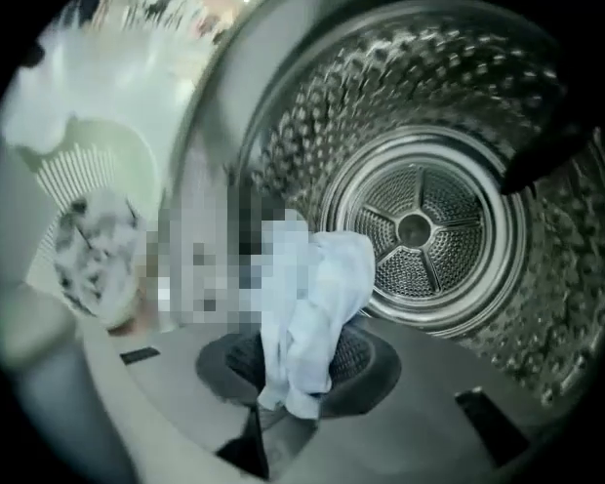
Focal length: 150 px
Need depth of the drum @ (420, 224) from the camera. Measure in centimetres. Answer in a sentence.
=> The drum @ (420, 224) sits about 33.7 centimetres away.
Which is closer to where the photo was taken from, the spot at pixel (438, 212) or the spot at pixel (380, 171)? Answer in a sentence.
=> The spot at pixel (438, 212) is closest.
Checking: how far is the spot at pixel (406, 313) from my camera right now? Measure in centimetres. Tell me briefly.
=> 33.1 centimetres from the camera.
Depth comparison between the spot at pixel (342, 202) and the spot at pixel (397, 271): which is farther? Answer in a sentence.
=> I'd go with the spot at pixel (342, 202).
